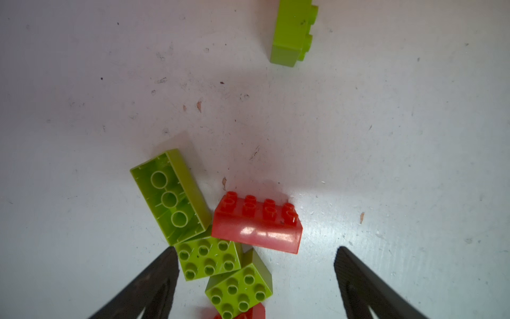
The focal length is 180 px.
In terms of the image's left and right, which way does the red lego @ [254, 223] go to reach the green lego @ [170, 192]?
Left
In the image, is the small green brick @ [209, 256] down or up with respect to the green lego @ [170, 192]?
Down
